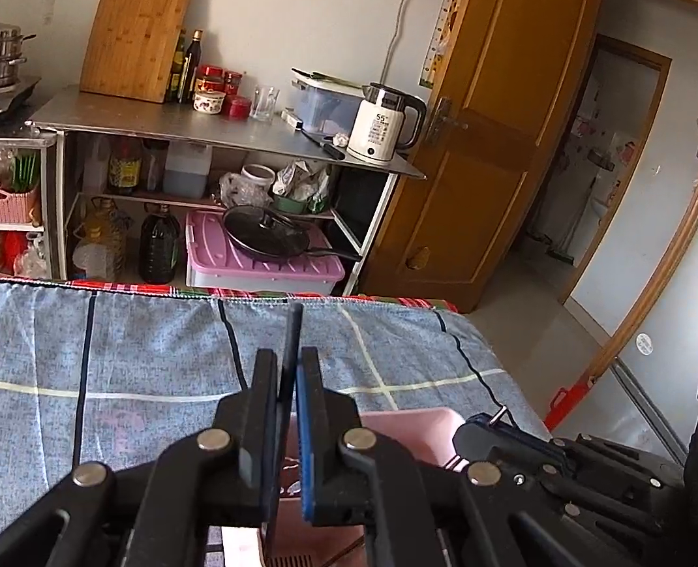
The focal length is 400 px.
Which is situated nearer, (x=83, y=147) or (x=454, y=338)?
(x=454, y=338)

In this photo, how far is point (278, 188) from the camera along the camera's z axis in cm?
145.4

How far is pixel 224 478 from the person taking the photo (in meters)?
0.072

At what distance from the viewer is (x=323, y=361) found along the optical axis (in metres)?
0.473

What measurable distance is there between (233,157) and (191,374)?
1.263 metres

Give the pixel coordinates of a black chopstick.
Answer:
(290, 350)

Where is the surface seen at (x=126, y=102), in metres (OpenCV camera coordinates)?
(-0.693, -0.575, 1.037)

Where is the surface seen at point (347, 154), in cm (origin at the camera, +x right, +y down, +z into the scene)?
(0.1, -38.9, 118.2)

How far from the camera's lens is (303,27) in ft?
4.121

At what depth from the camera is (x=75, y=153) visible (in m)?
1.007

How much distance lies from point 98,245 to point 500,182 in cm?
162.2

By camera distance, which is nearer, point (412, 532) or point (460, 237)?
point (412, 532)

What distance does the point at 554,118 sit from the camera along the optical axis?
1551 mm

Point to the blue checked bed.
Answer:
[29,395]

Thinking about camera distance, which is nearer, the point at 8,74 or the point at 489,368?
the point at 489,368

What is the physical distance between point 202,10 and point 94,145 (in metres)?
0.603

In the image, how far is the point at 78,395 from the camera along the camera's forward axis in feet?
0.992

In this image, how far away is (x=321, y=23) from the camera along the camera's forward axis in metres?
1.271

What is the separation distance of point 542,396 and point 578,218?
262.8cm
